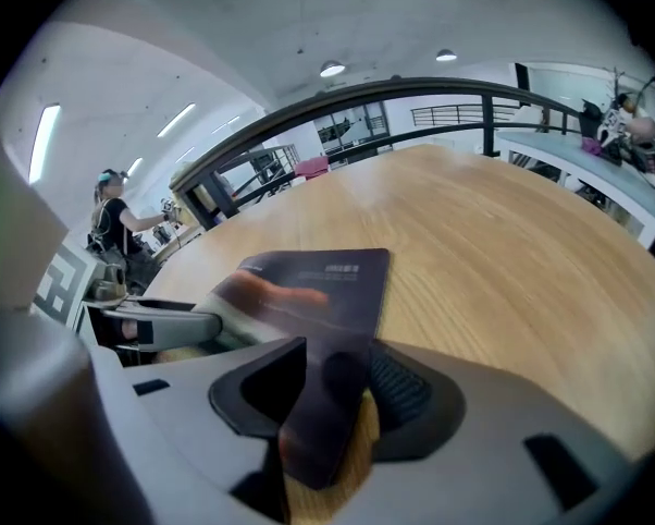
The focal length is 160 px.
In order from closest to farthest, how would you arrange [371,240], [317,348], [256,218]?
[317,348]
[371,240]
[256,218]

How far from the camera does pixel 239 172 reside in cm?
372.2

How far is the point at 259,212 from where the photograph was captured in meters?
0.440

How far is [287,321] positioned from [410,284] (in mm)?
115

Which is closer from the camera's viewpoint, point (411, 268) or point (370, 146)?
point (411, 268)

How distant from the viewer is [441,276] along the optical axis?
123 mm

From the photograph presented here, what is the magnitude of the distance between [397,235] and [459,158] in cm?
34.8

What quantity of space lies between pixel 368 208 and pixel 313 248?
109 millimetres

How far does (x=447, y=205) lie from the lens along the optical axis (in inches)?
7.26

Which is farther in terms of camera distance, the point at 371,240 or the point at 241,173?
the point at 241,173

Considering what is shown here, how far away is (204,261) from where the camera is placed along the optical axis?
0.345 meters

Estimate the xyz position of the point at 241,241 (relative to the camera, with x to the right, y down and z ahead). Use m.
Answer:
(-0.191, -0.046, 0.338)

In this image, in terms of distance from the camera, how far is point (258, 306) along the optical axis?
16.5 centimetres

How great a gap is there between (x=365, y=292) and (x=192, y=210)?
33.63 inches

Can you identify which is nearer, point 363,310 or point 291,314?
point 363,310

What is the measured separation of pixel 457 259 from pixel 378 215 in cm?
12.5

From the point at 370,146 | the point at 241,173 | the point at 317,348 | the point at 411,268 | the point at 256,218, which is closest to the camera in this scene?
the point at 317,348

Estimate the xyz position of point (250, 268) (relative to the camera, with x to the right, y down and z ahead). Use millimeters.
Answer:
(-106, 8, 215)

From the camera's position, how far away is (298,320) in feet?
0.469

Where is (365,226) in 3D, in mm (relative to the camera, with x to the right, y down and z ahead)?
(50, -49, 213)

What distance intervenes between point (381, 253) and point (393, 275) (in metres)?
0.032

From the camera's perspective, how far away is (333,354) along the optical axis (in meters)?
0.112

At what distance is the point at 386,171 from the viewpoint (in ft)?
1.129
